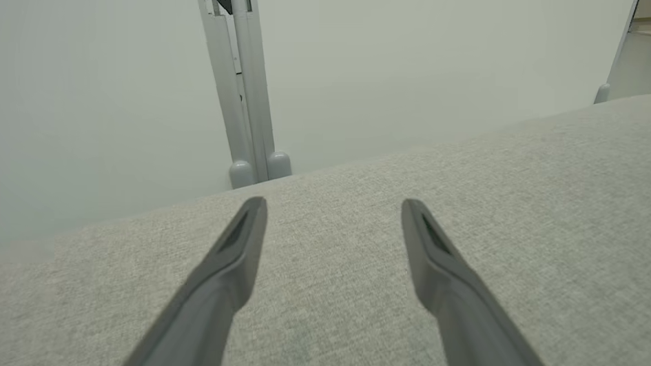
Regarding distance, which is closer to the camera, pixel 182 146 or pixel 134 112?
pixel 134 112

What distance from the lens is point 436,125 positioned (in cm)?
72.0

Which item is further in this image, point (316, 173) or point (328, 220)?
point (316, 173)

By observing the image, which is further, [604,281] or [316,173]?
[316,173]

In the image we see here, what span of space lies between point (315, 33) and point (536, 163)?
1.306ft

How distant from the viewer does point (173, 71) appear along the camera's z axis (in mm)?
477

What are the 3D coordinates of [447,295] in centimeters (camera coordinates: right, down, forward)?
(2.6, 2.4, 7.2)

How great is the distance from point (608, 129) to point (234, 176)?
499mm

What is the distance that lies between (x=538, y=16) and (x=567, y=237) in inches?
28.64

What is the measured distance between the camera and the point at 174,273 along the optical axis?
167 millimetres

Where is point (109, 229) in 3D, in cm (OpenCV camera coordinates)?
(-14.0, 3.0, 21.4)

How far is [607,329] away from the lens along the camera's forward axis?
125mm

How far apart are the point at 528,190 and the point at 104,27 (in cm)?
50.3

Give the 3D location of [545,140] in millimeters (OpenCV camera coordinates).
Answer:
(196, -38, 300)

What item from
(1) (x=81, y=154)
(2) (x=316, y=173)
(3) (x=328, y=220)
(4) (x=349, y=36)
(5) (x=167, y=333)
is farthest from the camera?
(4) (x=349, y=36)

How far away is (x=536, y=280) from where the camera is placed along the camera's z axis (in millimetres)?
149

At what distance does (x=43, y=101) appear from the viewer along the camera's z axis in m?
0.427

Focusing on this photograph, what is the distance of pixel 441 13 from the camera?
1.989 ft

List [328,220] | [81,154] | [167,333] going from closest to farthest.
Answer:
[167,333]
[328,220]
[81,154]

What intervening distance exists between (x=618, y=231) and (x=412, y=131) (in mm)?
544

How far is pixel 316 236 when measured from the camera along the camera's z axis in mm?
187

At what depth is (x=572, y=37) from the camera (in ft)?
2.553

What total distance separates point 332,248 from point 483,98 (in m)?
0.697
